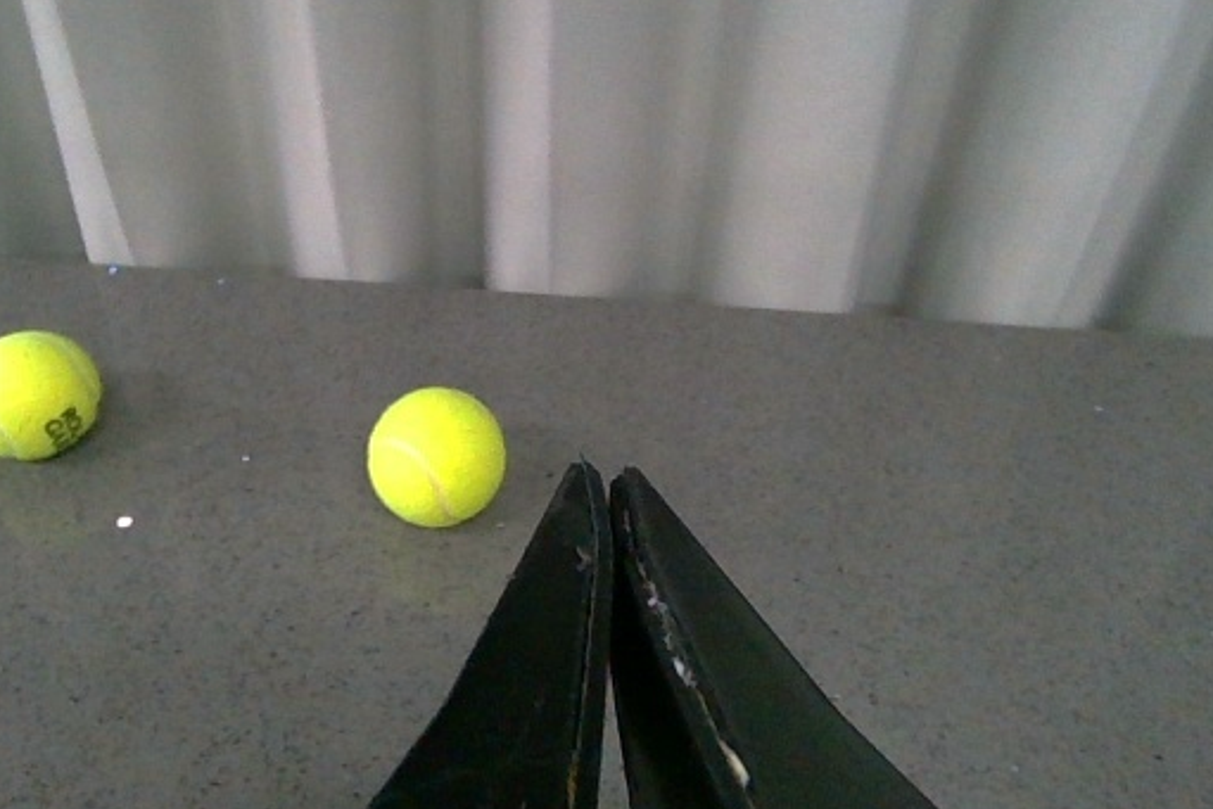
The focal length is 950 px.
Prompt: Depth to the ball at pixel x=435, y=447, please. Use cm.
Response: 45.3cm

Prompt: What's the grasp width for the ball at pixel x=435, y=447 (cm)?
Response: 6.7cm

